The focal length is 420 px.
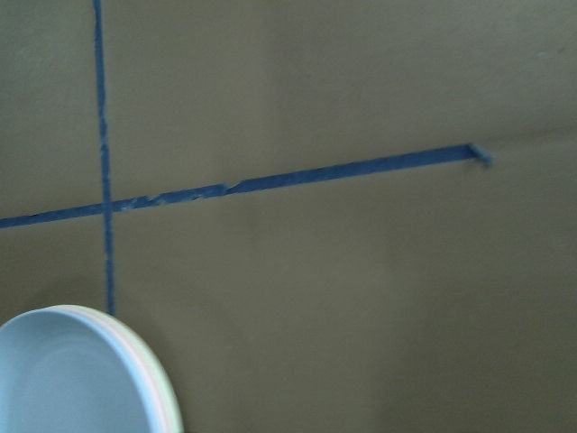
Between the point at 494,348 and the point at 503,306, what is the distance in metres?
0.027

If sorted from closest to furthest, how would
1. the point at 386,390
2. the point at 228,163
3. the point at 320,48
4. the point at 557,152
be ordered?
the point at 557,152 < the point at 386,390 < the point at 320,48 < the point at 228,163

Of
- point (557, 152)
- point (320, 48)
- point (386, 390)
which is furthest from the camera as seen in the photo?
point (320, 48)

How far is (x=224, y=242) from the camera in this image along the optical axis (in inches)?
13.02

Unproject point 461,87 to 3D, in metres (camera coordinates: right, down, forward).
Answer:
(0.112, -0.083, 0.272)

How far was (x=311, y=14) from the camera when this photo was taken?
0.312m

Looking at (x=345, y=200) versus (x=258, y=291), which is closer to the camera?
(x=345, y=200)

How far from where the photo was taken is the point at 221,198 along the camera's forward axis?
0.334 metres

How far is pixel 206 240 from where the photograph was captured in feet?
1.105

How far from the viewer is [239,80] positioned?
0.332 meters

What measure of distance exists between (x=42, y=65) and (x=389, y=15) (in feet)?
1.122

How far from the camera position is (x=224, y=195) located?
333 mm

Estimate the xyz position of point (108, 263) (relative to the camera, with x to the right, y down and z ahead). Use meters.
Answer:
(-0.163, 0.044, 0.375)

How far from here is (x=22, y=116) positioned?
0.424m

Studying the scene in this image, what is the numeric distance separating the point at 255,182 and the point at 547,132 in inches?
7.79

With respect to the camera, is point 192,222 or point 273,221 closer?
point 273,221

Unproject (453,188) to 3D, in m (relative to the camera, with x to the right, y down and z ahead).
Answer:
(0.106, -0.018, 0.270)

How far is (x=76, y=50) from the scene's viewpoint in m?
0.401

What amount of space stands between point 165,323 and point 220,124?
17.0 cm

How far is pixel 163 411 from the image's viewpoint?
297 mm

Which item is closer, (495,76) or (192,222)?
(495,76)

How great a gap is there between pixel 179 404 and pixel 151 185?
0.183m

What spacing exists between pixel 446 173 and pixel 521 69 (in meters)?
0.077
